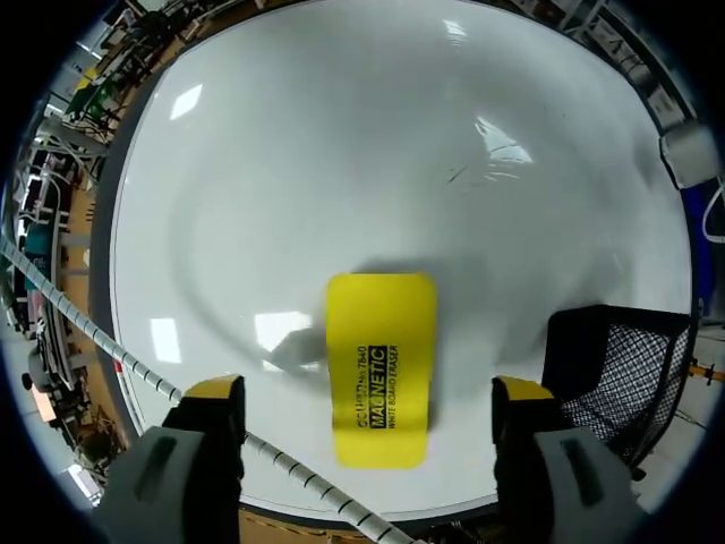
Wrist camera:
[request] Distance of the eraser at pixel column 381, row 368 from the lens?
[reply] 10.4 cm.
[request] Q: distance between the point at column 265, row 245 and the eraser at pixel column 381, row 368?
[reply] 9.6 cm.
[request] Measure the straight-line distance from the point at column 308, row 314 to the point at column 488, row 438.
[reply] 15.0 cm.
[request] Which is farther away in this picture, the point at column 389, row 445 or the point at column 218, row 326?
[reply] The point at column 218, row 326.
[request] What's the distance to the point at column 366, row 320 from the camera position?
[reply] 10.6 cm.
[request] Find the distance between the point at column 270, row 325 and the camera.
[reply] 13.3 cm.
